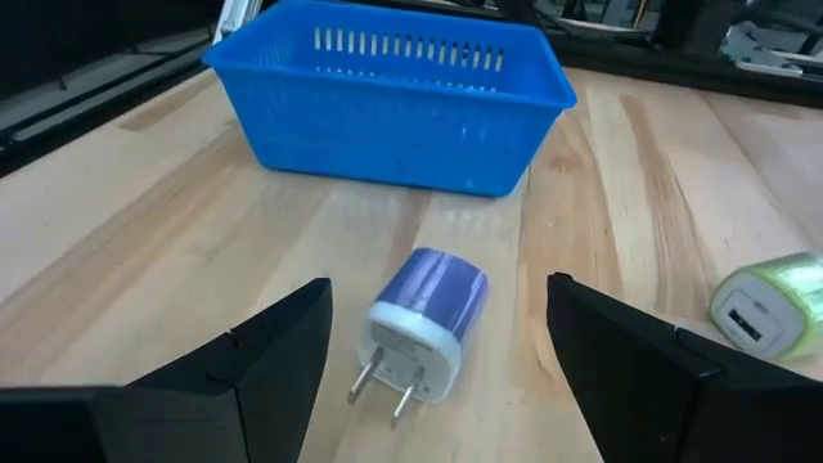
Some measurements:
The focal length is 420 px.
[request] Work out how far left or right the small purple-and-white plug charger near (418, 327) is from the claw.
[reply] 0.008 meters left.
